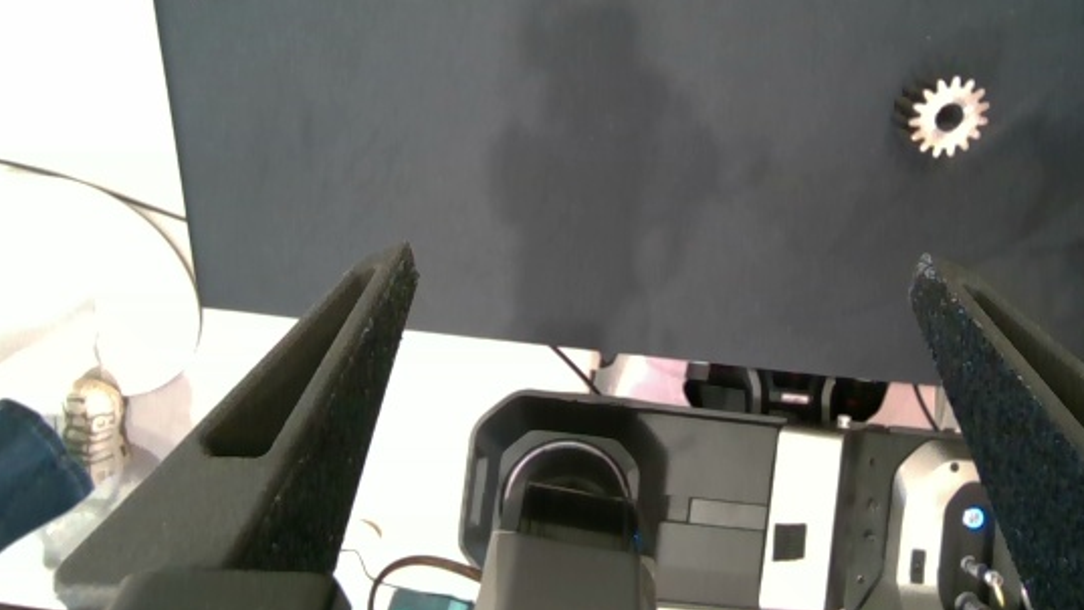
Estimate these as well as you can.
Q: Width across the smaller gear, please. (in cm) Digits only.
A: 4.0
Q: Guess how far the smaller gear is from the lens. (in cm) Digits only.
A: 35.4
